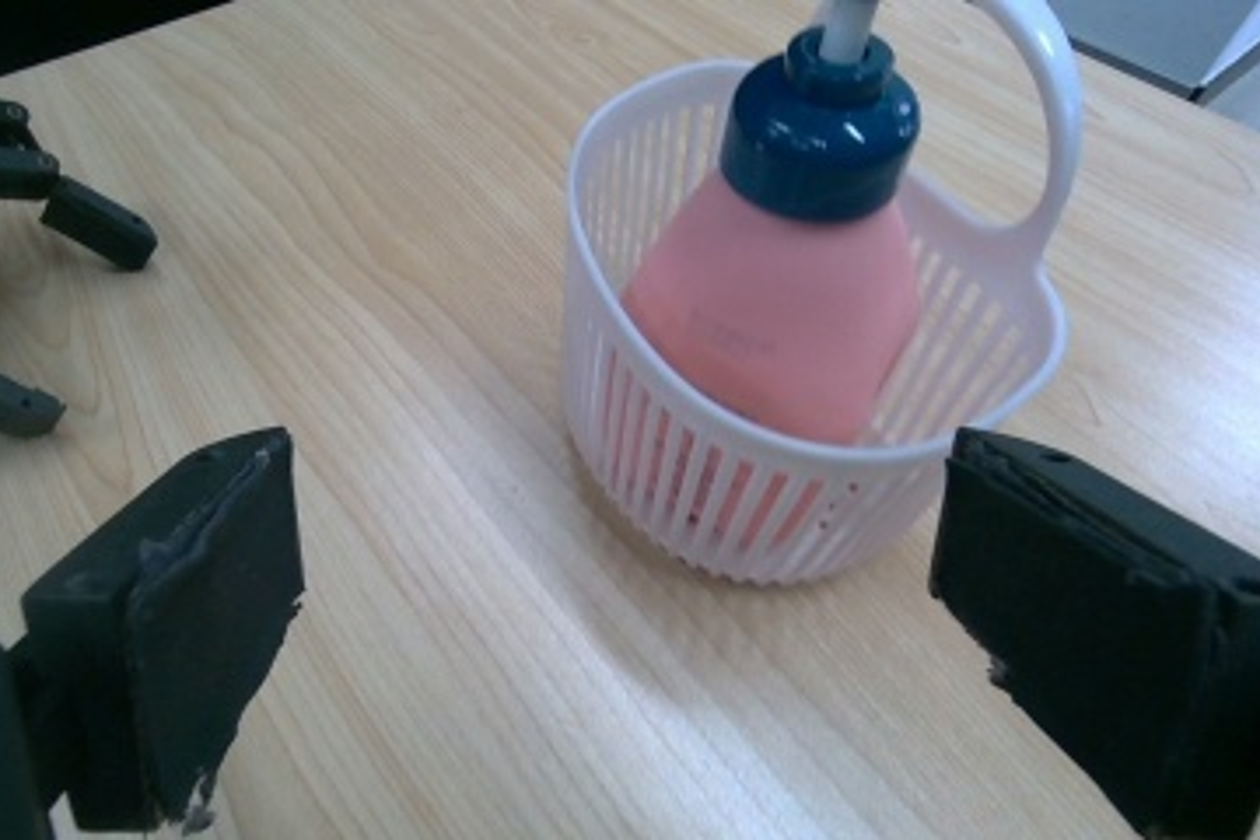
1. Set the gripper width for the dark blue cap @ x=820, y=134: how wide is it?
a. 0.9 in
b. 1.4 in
b
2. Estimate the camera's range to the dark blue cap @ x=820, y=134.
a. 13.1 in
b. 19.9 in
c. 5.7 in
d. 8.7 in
c
